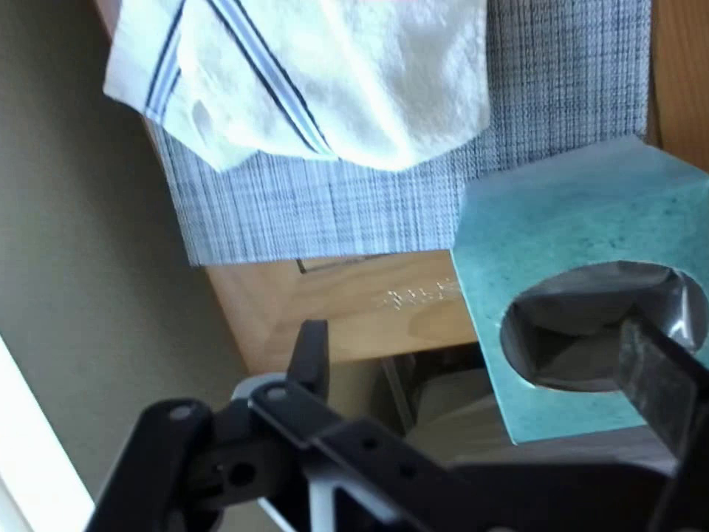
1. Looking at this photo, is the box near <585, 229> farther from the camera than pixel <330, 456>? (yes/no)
yes
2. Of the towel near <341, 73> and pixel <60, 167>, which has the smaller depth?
the towel near <341, 73>
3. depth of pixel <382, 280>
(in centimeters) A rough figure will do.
41 cm
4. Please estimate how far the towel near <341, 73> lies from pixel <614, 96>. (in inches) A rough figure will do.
7 in
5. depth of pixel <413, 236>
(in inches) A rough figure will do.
15 in
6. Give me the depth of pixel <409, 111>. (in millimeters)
321 mm
